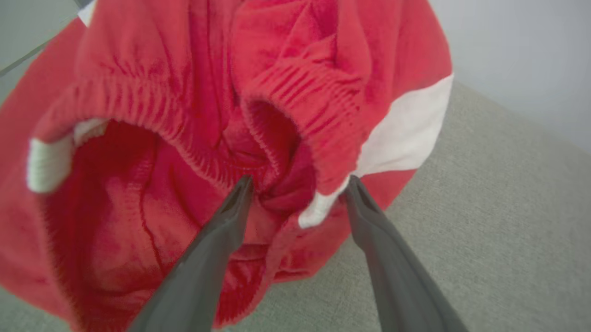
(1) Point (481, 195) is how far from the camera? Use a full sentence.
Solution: Point (481, 195) is at a depth of 17.3 centimeters.
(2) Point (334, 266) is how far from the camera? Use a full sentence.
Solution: Point (334, 266) is at a depth of 13.6 centimeters.
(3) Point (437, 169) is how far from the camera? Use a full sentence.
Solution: Point (437, 169) is at a depth of 17.8 centimeters.
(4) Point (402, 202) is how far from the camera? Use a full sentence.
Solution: Point (402, 202) is at a depth of 16.0 centimeters.
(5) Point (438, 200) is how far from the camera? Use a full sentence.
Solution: Point (438, 200) is at a depth of 16.5 centimeters.
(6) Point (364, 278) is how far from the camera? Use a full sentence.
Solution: Point (364, 278) is at a depth of 13.5 centimeters.
